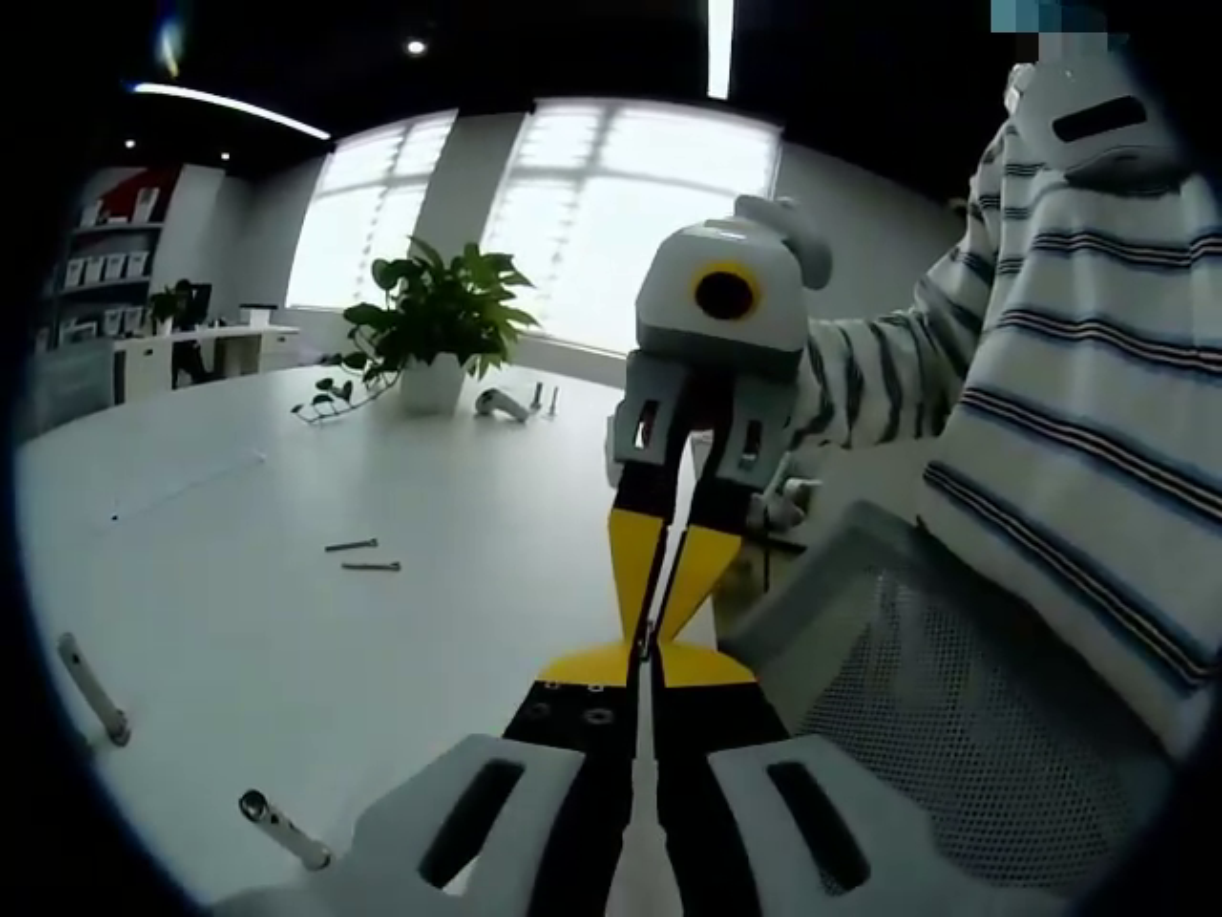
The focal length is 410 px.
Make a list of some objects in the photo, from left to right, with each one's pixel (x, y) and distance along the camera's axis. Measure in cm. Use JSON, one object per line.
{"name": "green potted plant", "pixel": [438, 321], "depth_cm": 65.4}
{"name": "white cylindrical device", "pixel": [491, 400], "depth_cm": 83.0}

